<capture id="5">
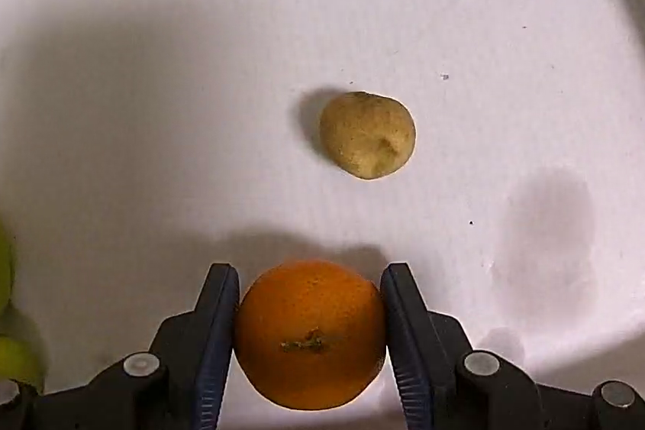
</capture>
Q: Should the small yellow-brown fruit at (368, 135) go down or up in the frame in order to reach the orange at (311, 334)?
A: Down.
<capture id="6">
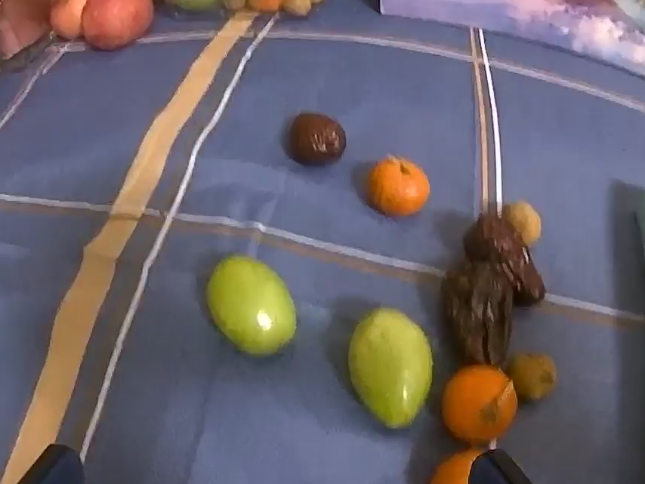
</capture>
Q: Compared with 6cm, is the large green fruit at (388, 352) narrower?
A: Yes.
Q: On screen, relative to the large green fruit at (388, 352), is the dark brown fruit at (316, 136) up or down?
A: Up.
